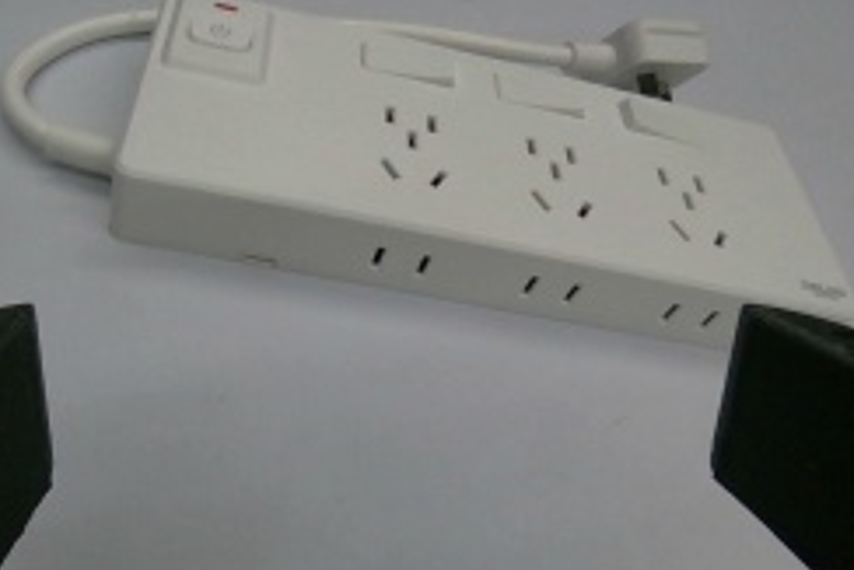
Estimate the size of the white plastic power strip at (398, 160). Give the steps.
Physical size: about 20.9 cm
Edge pixels: (134, 109), (824, 243)
Size in pixels = sqrt((824 - 134)^2 + (243 - 109)^2) = 703 px
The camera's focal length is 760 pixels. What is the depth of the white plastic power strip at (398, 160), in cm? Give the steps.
Depth = focal length * physical size / size in pixels = 760 * 20.9 / 703 = 22.6 cm
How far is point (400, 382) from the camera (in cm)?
19.6
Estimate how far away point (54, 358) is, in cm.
17.7
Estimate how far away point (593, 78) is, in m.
0.278
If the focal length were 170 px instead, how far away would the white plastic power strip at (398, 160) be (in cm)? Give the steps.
Depth = focal length * physical size / size in pixels = 170 * 20.9 / 703 = 5.1 cm
